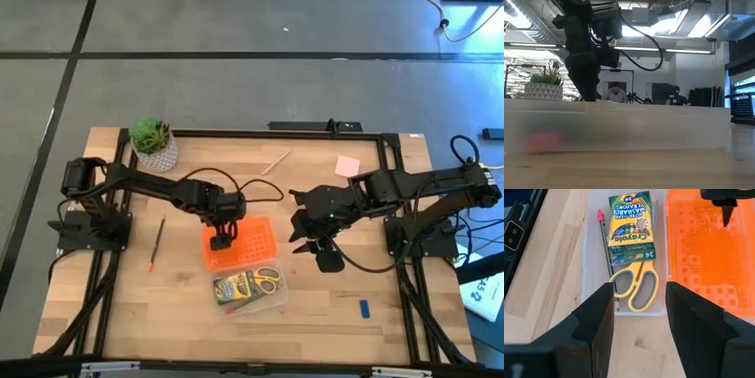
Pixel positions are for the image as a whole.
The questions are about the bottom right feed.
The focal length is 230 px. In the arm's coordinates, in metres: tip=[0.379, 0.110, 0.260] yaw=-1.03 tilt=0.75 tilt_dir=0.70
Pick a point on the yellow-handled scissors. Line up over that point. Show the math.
Yellow-handled scissors: pixel (634, 285)
Spot straight below the gripper: (651, 331)
Gap right in the picture ≈ -0.024 m
Gap up in the picture ≈ 0.067 m
Picture right, in the arm's axes = (cos(yaw), sin(yaw)) = (cos(-1.03), sin(-1.03)) = (0.515, -0.857)
Picture up, in the arm's axes = (-sin(yaw), cos(yaw)) = (0.857, 0.515)
Move = gap right · picture right + gap up · picture up = -0.024 · (0.515, -0.857) + 0.067 · (0.857, 0.515) = (0.045, 0.055) m
New position = tip + move = (0.379, 0.110) + (0.045, 0.055) = (0.424, 0.165) m
Length of the move = √(0.045² + 0.055²) = 0.071 m
Lined up already (within 0.02 m)? 0.071 ≥ 0.02, so no
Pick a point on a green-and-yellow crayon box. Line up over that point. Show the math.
Green-and-yellow crayon box: pixel (633, 227)
Spot straight below the gripper: (651, 331)
Gap right in the picture ≈ -0.021 m
Gap up in the picture ≈ 0.152 m
Picture right, in the arm's axes = (cos(yaw), sin(yaw)) = (cos(-1.03), sin(-1.03)) = (0.515, -0.857)
Picture up, in the arm's axes = (-sin(yaw), cos(yaw)) = (0.857, 0.515)
Move = gap right · picture right + gap up · picture up = -0.021 · (0.515, -0.857) + 0.152 · (0.857, 0.515) = (0.119, 0.096) m
New position = tip + move = (0.379, 0.110) + (0.119, 0.096) = (0.498, 0.206) m
Length of the move = √(0.119² + 0.096²) = 0.153 m
Lined up already (within 0.02 m)? 0.153 ≥ 0.02, so no
